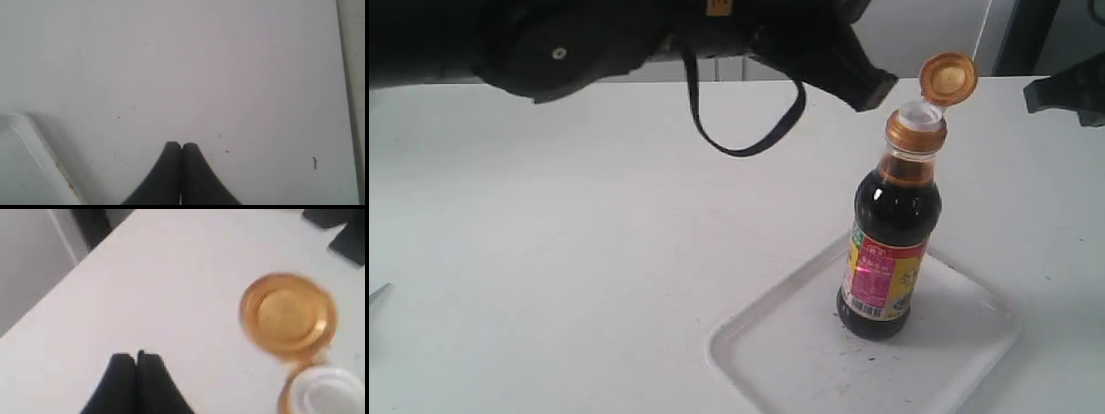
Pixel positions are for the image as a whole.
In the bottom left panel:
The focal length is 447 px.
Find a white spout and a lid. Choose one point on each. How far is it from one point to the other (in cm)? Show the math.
White spout: at (332, 397), depth ≈ 19.3 cm
Lid: at (288, 314), depth ≈ 19.8 cm
Offset in the image plane ≈ 3.9 cm
Depth offset = 19.8 − 19.3 = 0.5 cm
Total distance = √(offset in the image plane² + depth offset²) = √(3.9² + 0.5²) = 3.9 cm
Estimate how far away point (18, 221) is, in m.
1.098
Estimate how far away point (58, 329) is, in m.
0.598
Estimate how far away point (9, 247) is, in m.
1.098
